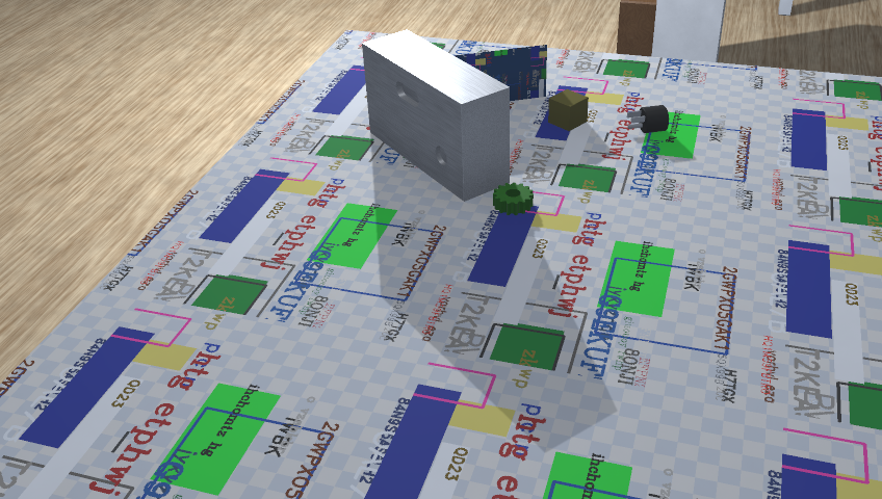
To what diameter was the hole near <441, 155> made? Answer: Around 20 mm
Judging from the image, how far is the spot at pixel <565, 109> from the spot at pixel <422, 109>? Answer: Around 179 mm
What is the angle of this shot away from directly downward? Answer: Around 54 deg
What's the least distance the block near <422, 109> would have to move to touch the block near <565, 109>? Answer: Around 112 mm
